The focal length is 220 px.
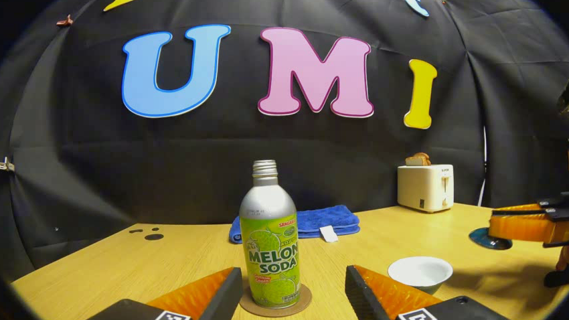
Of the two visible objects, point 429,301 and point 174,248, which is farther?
point 174,248

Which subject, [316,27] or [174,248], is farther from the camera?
[316,27]

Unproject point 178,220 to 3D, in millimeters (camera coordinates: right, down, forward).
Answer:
(-330, 206, 580)

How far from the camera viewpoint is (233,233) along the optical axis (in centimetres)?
46.3

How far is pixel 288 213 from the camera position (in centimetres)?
20.6

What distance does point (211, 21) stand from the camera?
0.491 metres

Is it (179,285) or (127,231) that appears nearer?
(179,285)

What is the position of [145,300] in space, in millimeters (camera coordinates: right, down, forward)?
(-208, 225, 196)

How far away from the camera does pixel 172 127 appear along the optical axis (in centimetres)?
51.5

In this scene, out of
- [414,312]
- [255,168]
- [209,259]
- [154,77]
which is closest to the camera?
[414,312]

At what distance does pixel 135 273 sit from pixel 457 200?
39.06 inches

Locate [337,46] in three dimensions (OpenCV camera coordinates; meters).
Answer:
(0.160, -0.406, 0.569)

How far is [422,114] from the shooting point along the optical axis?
2.136 feet

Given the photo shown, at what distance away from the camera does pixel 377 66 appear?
606 mm

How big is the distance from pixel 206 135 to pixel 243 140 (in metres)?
0.100

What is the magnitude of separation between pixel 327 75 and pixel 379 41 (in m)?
0.289

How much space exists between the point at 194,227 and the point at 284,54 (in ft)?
2.068

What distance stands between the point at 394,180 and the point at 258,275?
0.636 meters

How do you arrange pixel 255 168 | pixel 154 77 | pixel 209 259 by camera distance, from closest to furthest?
pixel 255 168, pixel 209 259, pixel 154 77

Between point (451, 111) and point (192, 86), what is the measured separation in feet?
2.814

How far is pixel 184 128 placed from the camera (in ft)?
1.714

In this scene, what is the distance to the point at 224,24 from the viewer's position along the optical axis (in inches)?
19.73

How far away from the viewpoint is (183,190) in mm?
554
